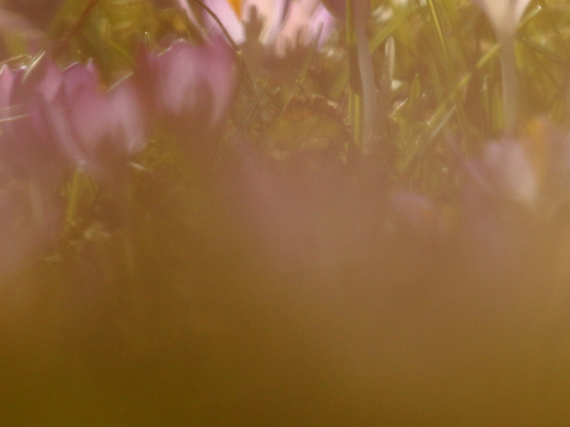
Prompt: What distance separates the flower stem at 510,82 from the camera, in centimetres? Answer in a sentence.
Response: The estimated depth of the flower stem at 510,82 from the camera is 33.8 cm.

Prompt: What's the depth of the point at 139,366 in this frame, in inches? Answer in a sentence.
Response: Relative to the camera, the point at 139,366 sits at a depth of 11.8 in.

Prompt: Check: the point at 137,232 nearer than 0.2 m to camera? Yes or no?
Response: no

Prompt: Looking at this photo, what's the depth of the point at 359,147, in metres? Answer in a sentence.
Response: Looking through the camera, the point at 359,147 is about 0.355 m away.

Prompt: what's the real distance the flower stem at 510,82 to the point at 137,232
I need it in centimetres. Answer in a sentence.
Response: The 3D distance between the flower stem at 510,82 and the point at 137,232 comes to 7.6 cm.

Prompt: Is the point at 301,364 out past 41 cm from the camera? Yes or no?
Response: no

